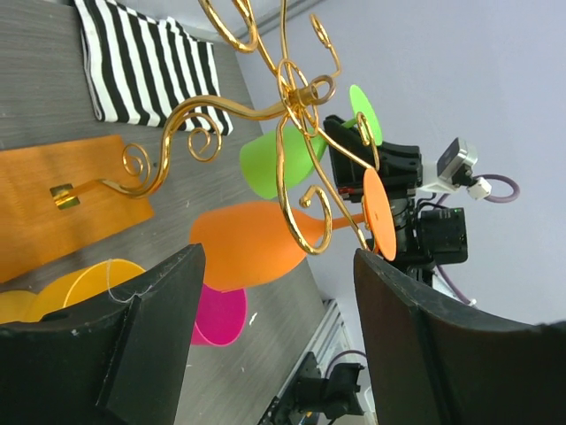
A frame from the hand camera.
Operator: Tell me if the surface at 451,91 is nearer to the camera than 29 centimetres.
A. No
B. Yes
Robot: A.
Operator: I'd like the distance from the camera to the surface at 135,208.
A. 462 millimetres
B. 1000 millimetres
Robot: A.
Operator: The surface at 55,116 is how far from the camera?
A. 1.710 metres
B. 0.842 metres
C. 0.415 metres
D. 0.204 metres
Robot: C.
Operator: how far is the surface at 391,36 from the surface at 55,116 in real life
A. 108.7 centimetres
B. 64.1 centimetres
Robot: B.
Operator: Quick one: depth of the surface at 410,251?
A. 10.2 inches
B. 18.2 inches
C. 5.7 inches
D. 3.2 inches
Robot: B.
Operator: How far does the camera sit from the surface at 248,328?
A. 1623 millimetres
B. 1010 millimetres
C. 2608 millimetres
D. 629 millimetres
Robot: D.
